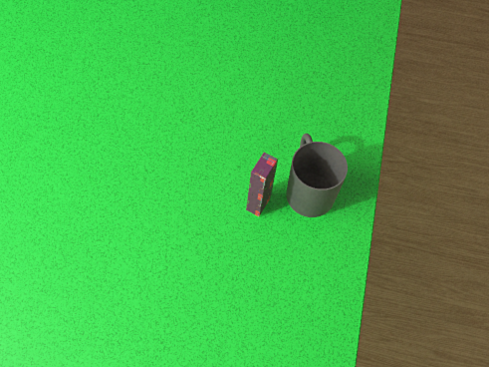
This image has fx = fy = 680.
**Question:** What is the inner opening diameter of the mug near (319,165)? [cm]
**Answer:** 8 centimeters

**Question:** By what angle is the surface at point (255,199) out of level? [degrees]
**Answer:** 90°

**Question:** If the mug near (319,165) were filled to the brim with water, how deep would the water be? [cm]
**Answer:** 9 centimeters

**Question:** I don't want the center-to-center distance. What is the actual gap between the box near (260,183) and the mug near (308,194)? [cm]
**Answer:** 2 centimeters

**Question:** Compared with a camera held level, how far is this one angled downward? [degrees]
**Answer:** 62°

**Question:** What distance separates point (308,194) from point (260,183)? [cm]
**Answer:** 8 centimeters

